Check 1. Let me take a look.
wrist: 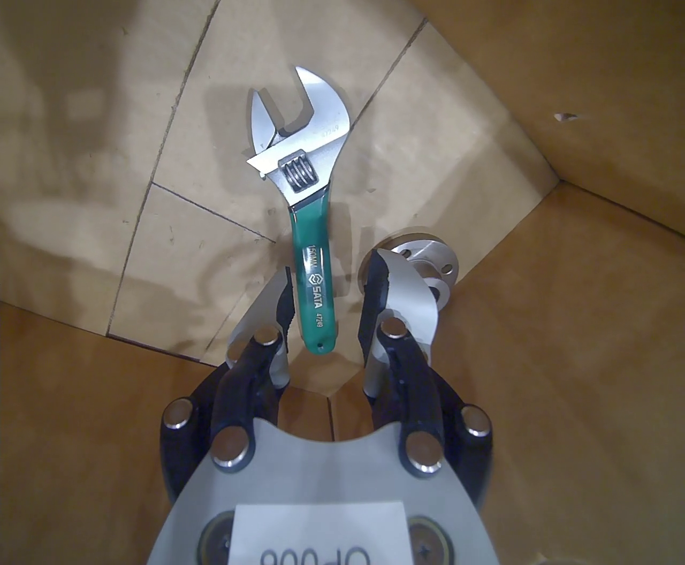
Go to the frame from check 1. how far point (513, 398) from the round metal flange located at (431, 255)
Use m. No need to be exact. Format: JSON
{"answer_m": 0.08}
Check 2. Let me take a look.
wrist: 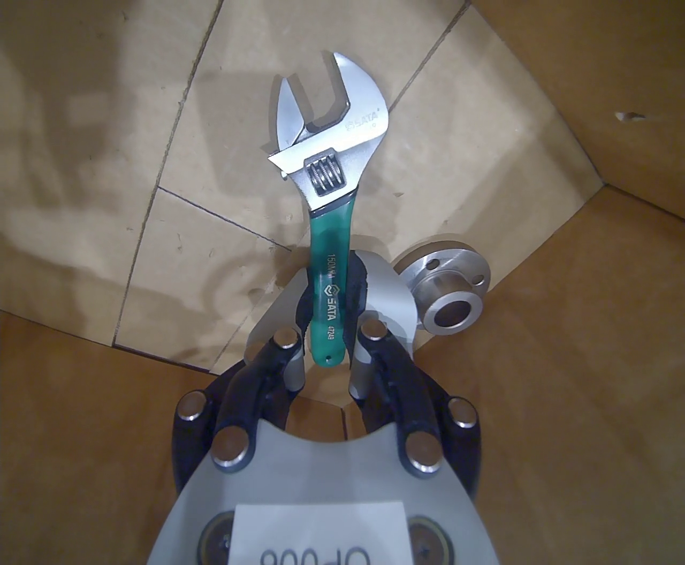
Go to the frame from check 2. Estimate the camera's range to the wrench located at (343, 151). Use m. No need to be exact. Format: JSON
{"answer_m": 0.09}
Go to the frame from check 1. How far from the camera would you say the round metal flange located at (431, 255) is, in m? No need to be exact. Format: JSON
{"answer_m": 0.14}
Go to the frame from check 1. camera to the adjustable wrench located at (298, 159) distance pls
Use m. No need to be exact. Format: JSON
{"answer_m": 0.11}
